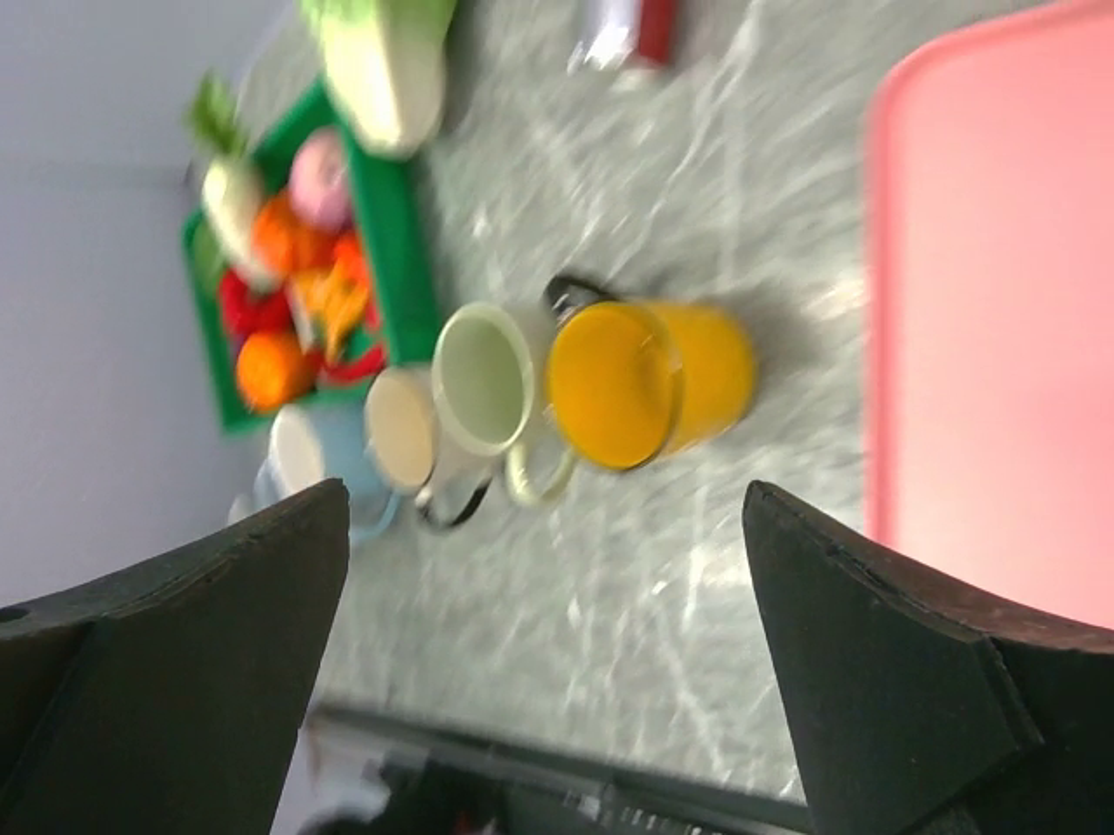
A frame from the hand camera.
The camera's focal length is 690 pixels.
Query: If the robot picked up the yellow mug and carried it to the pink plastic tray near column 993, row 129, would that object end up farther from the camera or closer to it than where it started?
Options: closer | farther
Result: closer
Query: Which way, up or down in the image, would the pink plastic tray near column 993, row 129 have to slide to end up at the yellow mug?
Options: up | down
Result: down
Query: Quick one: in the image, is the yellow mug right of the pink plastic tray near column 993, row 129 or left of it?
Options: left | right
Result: left
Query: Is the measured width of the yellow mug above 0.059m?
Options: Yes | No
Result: Yes
